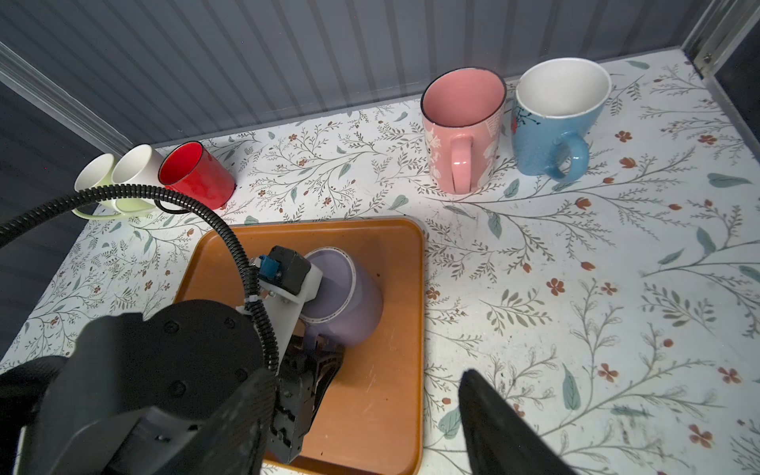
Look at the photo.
<question>For the next grasp on the pink mug at (463, 99), shift left or shift right?</question>
<answer>right</answer>
<question>If the hand keeps moving straight where it points, how far until the fingertips are level with the orange tray at (365, 436)?</question>
<answer>9.2 cm</answer>
<question>tool tip to the blue mug at (563, 90), in tool frame</question>
<answer>right 22.8 cm, up 8.6 cm, forward 27.3 cm</answer>
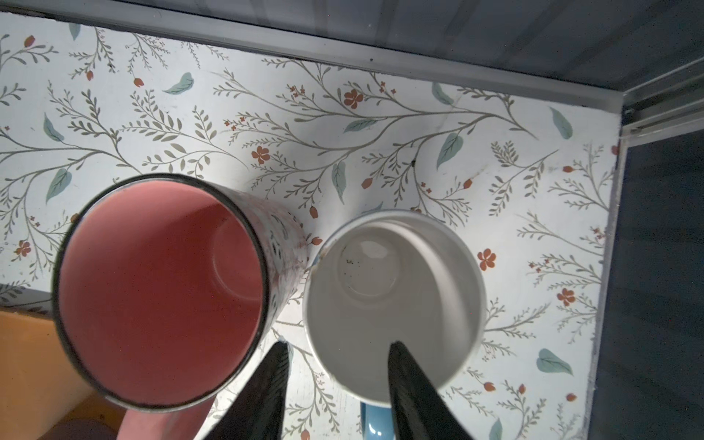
<question>For the next grasp on the mug at (394, 285), shift left or shift right?</question>
<answer>right</answer>
<question>If the hand keeps moving straight where it points, how far until the fingertips are level with the mug at (394, 285)?</question>
<answer>9.8 cm</answer>
